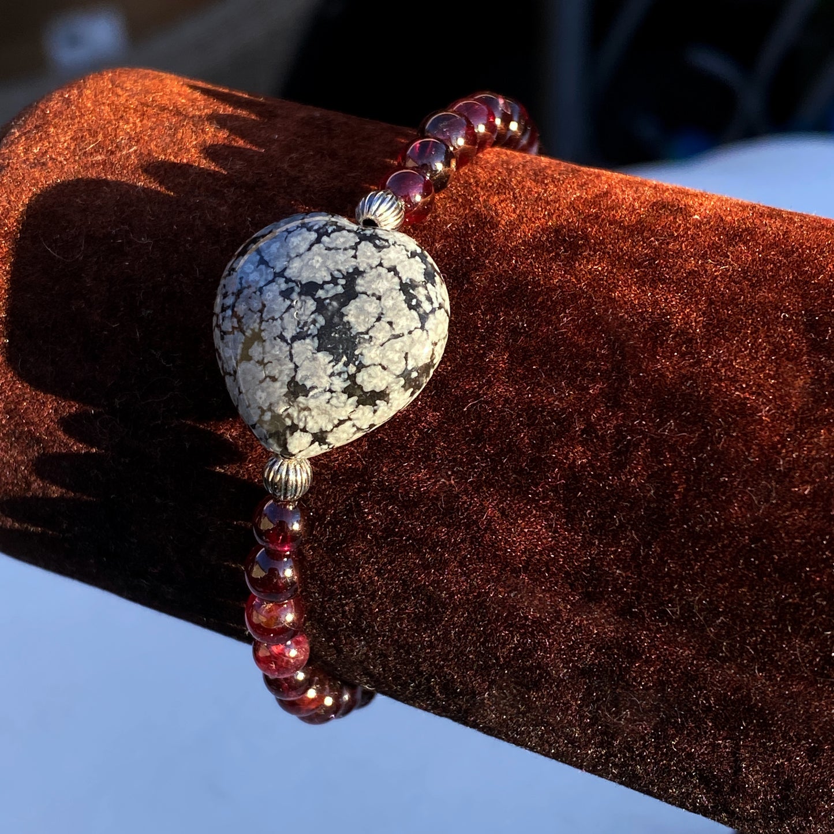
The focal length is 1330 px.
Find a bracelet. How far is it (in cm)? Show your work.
Position in the image: (339, 363)
Edges: (269, 688), (453, 103)
Size in the image = sqrt((453 - 269)^2 + (688 - 103)^2) = 613 px
Actual size ≈ 6.3 cm
Distance from the camera = focal length * actual size / size in the image = 1330 * 6.3 / 613 = 13.7 cm
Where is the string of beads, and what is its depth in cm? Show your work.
Position in the image: (294, 473)
Edges: (269, 688), (479, 93)
Size in the image = sqrt((479 - 269)^2 + (688 - 93)^2) = 631 px
Actual size ≈ 6.9 cm
Distance from the camera = focal length * actual size / size in the image = 1330 * 6.9 / 631 = 14.5 cm
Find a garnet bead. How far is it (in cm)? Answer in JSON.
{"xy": [275, 619], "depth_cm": 14.3}
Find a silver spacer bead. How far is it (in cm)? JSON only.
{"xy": [380, 210], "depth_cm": 14.2}
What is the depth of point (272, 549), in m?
0.141
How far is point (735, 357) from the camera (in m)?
0.140
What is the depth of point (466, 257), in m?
0.148
